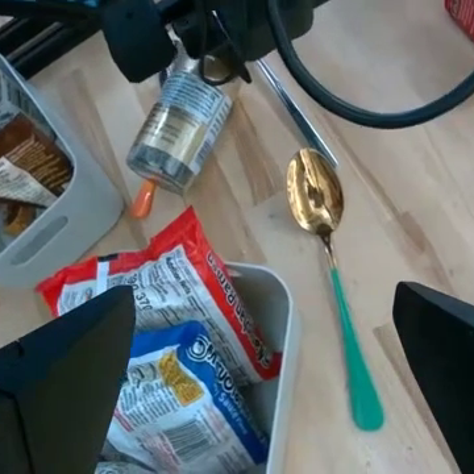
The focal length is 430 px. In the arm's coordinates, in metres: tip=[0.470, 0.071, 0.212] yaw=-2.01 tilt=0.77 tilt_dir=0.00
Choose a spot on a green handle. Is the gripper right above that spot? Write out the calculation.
Green handle: pixel (353, 348)
Where the gripper would land: (365, 351)
Error right in the picture ≈ -0.007 m
Error up in the picture ≈ 0.003 m
Picture right, in the arm's axes = (cos(yaw), sin(yaw)) = (cos(-2.01), sin(-2.01)) = (-0.425, -0.905)
Picture up, in the arm's axes = (-sin(yaw), cos(yaw)) = (0.905, -0.425)
Move = error right · picture right + error up · picture up = -0.007 · (-0.425, -0.905) + 0.003 · (0.905, -0.425) = (0.006, 0.005) m
Goal = tip + move = (0.470, 0.071) + (0.006, 0.005) = (0.476, 0.076) m
Distance to move = √(0.006² + 0.005²) = 0.008 m
Lined up (within 0.02 m)? 0.008 < 0.02, so yes
